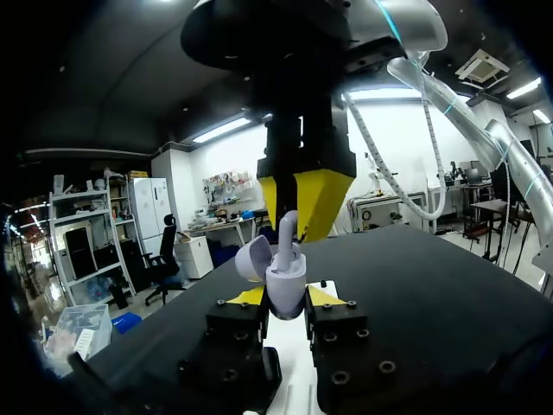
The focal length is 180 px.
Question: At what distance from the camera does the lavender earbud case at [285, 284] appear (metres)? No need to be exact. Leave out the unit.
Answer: 0.09

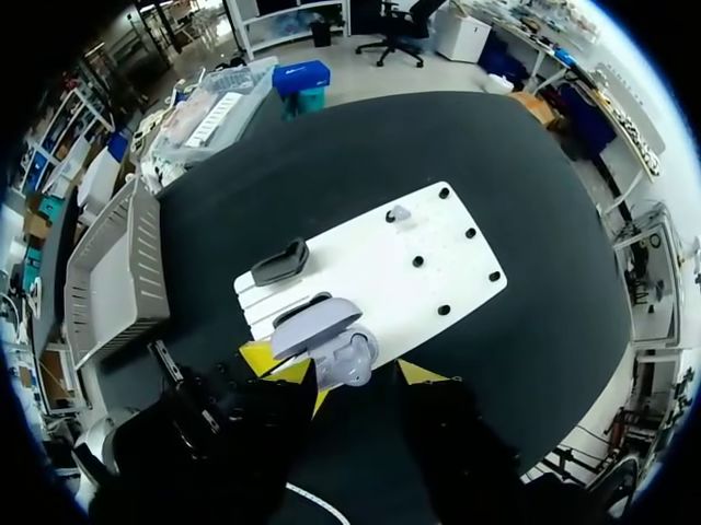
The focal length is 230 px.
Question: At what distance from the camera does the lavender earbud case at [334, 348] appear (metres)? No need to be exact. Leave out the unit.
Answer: 0.11

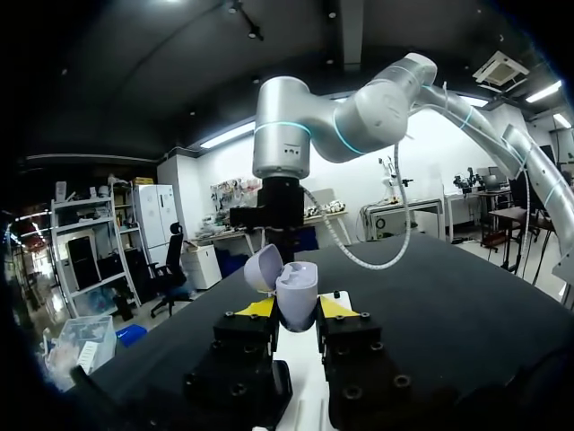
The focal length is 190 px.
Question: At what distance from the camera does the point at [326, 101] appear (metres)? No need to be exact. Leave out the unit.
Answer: 0.27

